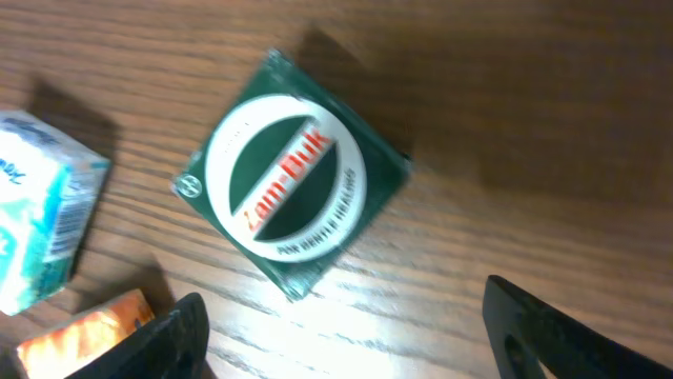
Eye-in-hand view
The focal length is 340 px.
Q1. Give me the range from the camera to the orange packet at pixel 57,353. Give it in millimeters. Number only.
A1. 138

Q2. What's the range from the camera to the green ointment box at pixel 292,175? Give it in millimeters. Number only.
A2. 110

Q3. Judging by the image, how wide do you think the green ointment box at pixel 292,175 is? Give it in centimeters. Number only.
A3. 5.8

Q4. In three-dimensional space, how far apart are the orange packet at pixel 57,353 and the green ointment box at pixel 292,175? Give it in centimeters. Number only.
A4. 12.6

